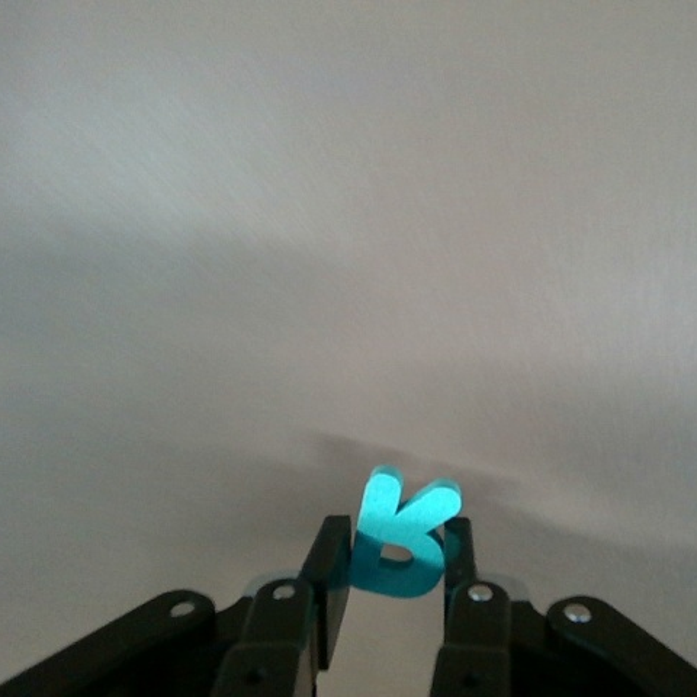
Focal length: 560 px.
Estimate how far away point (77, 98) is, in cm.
17.9
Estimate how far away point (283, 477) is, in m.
0.191
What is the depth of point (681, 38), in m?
0.175
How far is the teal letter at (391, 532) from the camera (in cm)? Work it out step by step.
Physical size ~ 2.2 cm
Endpoints: (358, 524), (440, 544)
Size in pixels = sqrt((440 - 358)**2 + (544 - 524)**2) = 84 px
Distance = focal length * physical size / size in pixels = 560 * 2.2 / 84 = 14.7 cm
